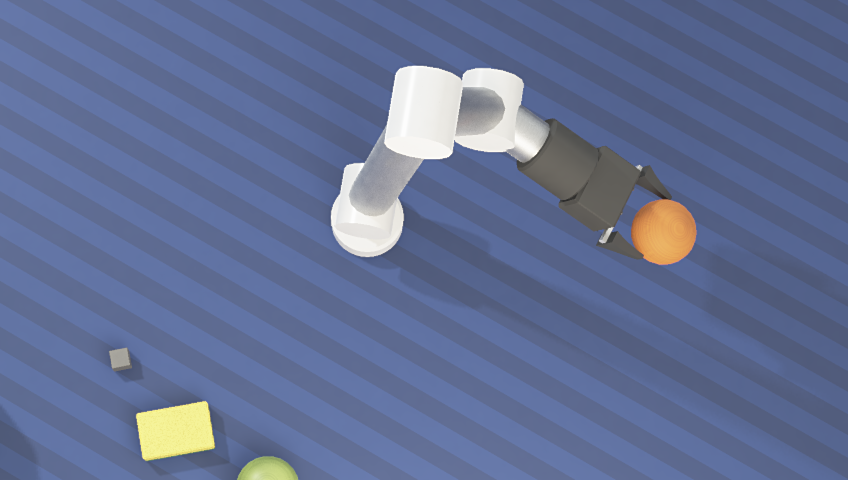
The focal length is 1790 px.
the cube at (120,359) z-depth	2.28 m
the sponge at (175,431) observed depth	2.25 m
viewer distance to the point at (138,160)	2.37 m
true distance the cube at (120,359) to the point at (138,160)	0.27 m
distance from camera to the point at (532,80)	2.42 m
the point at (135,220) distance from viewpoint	2.35 m
